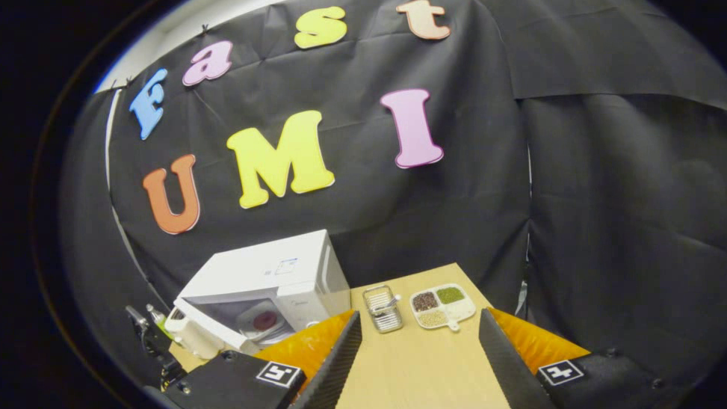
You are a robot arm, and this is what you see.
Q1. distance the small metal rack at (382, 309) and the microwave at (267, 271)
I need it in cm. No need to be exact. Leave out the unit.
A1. 31

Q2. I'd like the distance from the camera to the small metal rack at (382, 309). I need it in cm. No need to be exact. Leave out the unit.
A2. 56

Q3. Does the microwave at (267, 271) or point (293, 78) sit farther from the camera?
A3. point (293, 78)

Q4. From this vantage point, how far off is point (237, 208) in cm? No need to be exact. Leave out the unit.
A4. 78

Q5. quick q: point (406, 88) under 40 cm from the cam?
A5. nope

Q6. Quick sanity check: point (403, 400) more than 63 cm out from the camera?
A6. nope

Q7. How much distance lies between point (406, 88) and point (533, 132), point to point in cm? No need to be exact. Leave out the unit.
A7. 51

